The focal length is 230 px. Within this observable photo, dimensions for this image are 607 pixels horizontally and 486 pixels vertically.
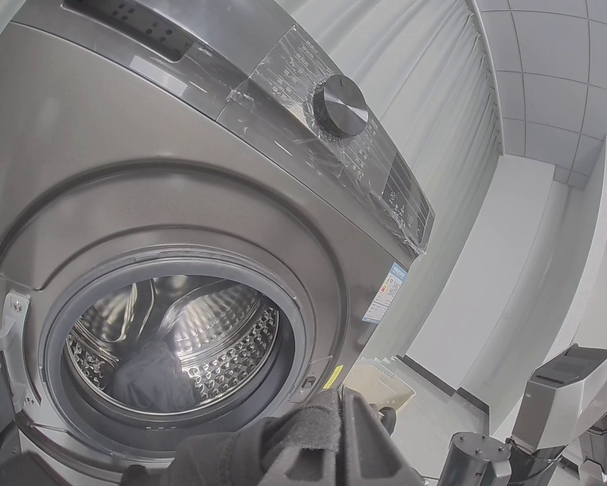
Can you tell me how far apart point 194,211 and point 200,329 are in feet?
1.354

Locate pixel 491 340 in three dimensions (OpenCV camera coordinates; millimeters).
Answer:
(1903, 952, 1679)

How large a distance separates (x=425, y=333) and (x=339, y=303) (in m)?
2.297

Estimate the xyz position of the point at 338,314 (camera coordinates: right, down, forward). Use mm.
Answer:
(49, 103, 311)

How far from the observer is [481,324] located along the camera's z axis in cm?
172.3

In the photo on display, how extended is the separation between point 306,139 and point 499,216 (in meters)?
2.737

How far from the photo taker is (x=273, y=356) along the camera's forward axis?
13.50 inches

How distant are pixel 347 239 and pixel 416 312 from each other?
2.039 meters

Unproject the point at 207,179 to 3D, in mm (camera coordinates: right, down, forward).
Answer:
(-76, -51, 172)

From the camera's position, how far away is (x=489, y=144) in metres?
1.787

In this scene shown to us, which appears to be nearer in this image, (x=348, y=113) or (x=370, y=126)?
(x=348, y=113)

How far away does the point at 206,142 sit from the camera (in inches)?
6.07

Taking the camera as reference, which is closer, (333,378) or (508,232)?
(333,378)

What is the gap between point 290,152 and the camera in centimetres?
18.9

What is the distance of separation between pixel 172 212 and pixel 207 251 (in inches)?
1.68

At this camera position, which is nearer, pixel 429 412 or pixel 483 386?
pixel 429 412

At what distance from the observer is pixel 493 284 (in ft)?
5.794

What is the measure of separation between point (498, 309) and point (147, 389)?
8.553ft

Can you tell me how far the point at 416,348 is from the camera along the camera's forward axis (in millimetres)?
2052

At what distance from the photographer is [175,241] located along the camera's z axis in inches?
6.84

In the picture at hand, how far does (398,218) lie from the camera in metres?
0.291

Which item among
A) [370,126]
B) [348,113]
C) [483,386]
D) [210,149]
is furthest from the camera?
[483,386]

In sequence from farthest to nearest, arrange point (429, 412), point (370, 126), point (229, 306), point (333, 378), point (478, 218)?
point (478, 218), point (429, 412), point (229, 306), point (333, 378), point (370, 126)
